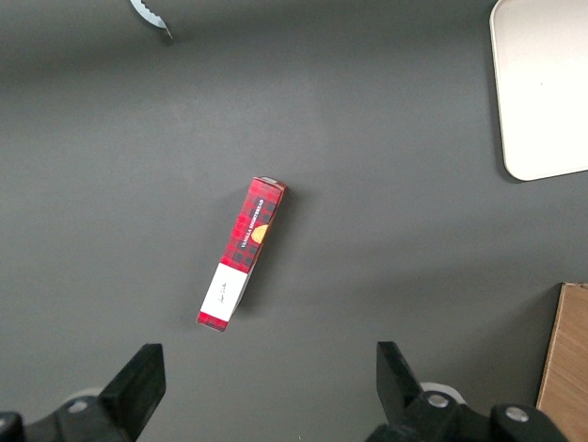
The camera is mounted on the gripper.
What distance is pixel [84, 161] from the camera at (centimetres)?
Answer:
56 centimetres
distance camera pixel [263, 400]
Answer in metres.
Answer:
0.61 metres
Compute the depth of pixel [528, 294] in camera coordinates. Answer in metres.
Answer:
0.57 metres
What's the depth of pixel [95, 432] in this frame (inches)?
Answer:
3 inches
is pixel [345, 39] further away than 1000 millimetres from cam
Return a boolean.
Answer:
false
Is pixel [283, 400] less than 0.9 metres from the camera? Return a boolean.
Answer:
true
